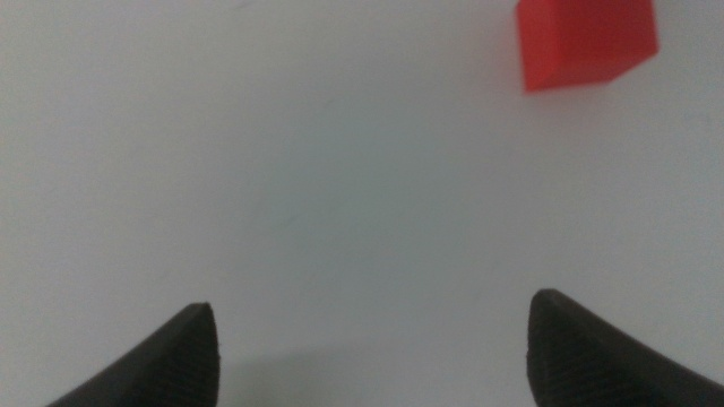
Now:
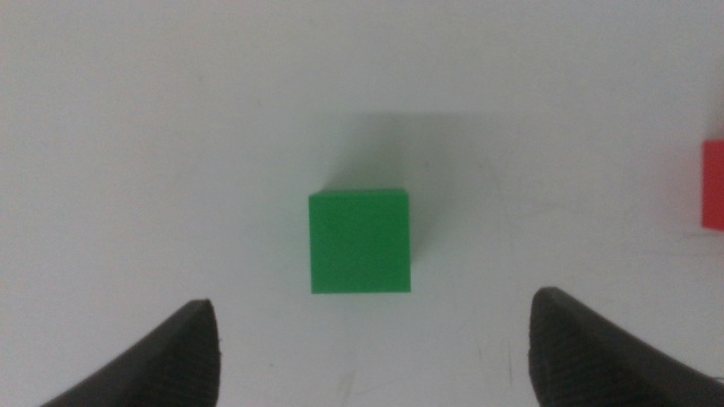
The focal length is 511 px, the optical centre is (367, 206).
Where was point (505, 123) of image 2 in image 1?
[390, 346]
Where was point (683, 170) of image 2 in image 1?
hidden
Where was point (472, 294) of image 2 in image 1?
out of view
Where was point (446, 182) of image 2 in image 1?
out of view
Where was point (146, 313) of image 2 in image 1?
out of view
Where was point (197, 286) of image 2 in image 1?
out of view
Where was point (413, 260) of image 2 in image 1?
out of view
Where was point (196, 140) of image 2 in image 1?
out of view
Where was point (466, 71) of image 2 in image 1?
[344, 298]
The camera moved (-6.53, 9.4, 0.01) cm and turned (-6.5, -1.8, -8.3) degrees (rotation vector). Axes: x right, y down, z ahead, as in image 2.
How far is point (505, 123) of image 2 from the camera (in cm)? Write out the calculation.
Match in image 1: (390, 346)
Lens distortion: small
Without the rotation = (390, 346) rotated by (6.5, 1.8, 8.3) degrees = (389, 289)
Disparity in y = 289 - 123 = 166 px
Pixels from centre = 289 - 206 = 83 px
Depth = (focal length · move down - pixels from centre · move ahead) / disparity = (511 · 9.4 - 83 · 0.01) / 166 = (4803.4 - 0.83) / 166 = 4802.57 / 166 = 28.9 cm
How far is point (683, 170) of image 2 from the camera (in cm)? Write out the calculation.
Match in image 1: hidden, so can't triangulate
Depth by eye ≈ 28.9 cm
